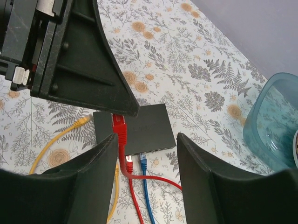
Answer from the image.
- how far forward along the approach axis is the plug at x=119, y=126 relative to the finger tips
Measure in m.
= 0.019
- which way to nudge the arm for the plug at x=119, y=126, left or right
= left
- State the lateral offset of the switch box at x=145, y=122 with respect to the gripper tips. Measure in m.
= 0.007 left
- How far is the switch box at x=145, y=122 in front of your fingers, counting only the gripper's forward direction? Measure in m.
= 0.155
